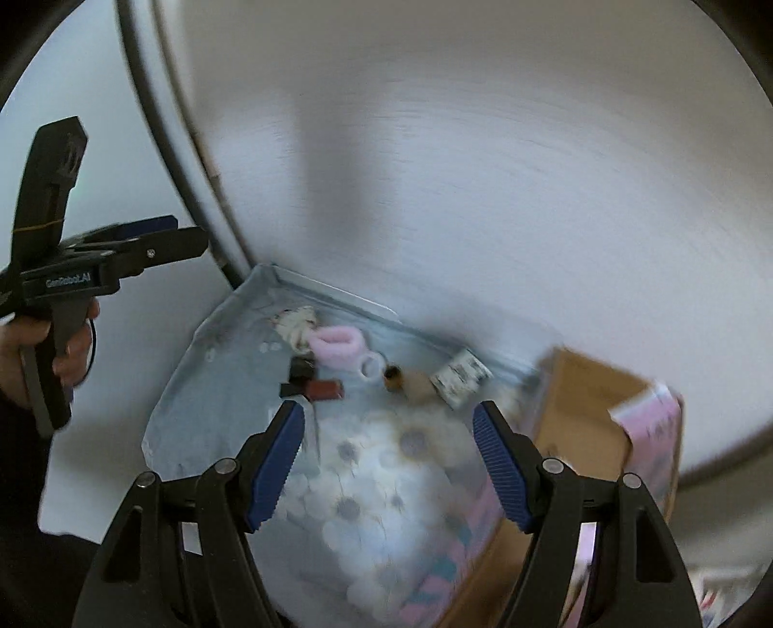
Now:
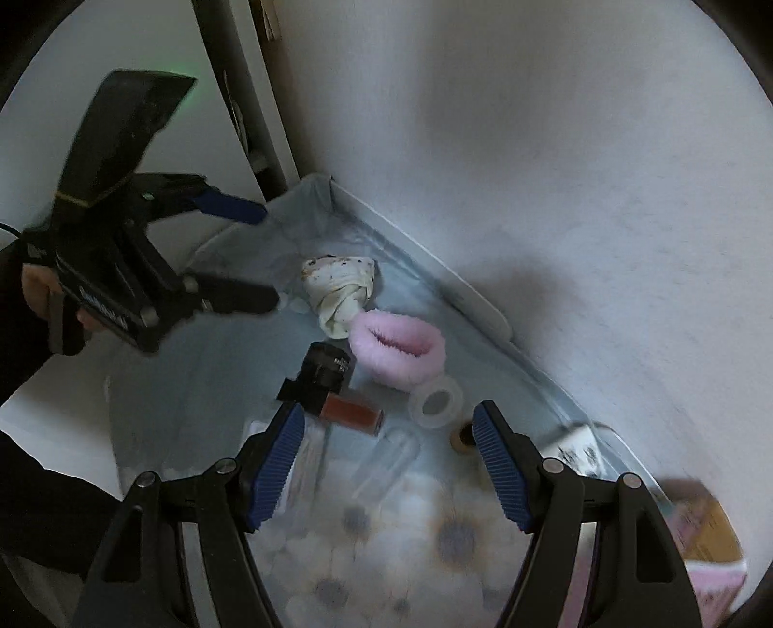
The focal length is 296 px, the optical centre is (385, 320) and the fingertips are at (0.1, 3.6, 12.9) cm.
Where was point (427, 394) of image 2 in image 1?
[362, 363]
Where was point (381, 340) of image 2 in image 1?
[327, 341]
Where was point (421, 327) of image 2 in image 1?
[346, 328]
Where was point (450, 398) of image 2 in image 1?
[375, 361]
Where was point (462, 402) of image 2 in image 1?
[382, 361]
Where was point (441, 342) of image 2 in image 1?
[360, 333]
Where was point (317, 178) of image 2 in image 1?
[262, 266]
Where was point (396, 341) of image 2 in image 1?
[335, 339]
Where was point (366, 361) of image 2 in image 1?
[323, 356]
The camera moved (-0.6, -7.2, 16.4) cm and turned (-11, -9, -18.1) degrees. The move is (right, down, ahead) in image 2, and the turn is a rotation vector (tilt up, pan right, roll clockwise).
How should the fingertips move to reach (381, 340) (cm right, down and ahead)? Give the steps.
In image 1: (327, 341)
Lens distortion: small
Corrected for the turn = (327, 341) rotated by (11, 9, 18.1) degrees = (379, 273)
Disparity in y = 273 - 340 = -67 px
Pixels from centre = 273 - 320 = -47 px
Depth = (focal length * move down - pixels from centre * move ahead) / disparity = (296 * (-7.2) - (-47) * 16.4) / (-67) = (-2131.2 - (-770.8)) / (-67) = -1360.4 / (-67) = 20.3 cm
Right of the camera = (x - centre x) * depth / focal length = (381 - 385) * 20.3 / 296 = -0.3 cm
Down from the camera = (y - centre y) * depth / focal length = (340 - 320) * 20.3 / 296 = 1.4 cm
From the fingertips = (right, down, depth) - fingertips = (-0.3, 1.4, 20.3) - (0.1, 3.6, 12.9) = (-0.4, -2.2, 7.4) cm
Between the fingers? no
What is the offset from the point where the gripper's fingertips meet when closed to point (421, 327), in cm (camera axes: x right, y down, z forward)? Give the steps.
In image 1: (346, 328)
Lens distortion: small
Corrected for the turn = (346, 328) rotated by (11, 9, 18.1) degrees = (400, 266)
Disparity in y = 266 - 327 = -61 px
Pixels from centre = 266 - 320 = -54 px
Depth = (focal length * move down - pixels from centre * move ahead) / disparity = (296 * (-7.2) - (-54) * 16.4) / (-61) = (-2131.2 - (-885.6)) / (-61) = -1245.6 / (-61) = 20.4 cm
Right of the camera = (x - centre x) * depth / focal length = (421 - 385) * 20.4 / 296 = 2.5 cm
Down from the camera = (y - centre y) * depth / focal length = (327 - 320) * 20.4 / 296 = 0.5 cm
From the fingertips = (right, down, depth) - fingertips = (2.5, 0.5, 20.4) - (0.1, 3.6, 12.9) = (2.4, -3.1, 7.5) cm
Between the fingers? no
